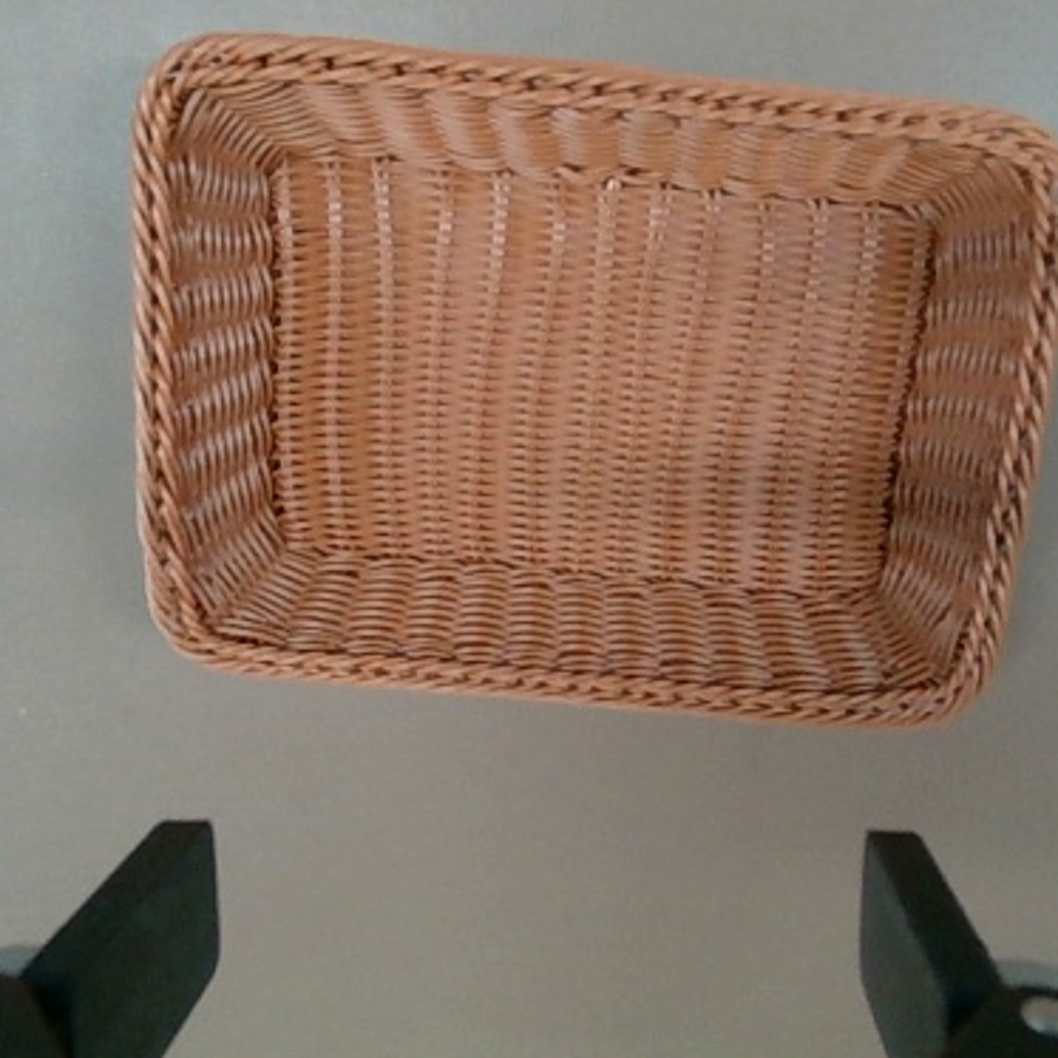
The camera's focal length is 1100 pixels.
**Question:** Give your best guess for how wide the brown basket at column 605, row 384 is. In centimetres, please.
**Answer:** 24.4 centimetres.

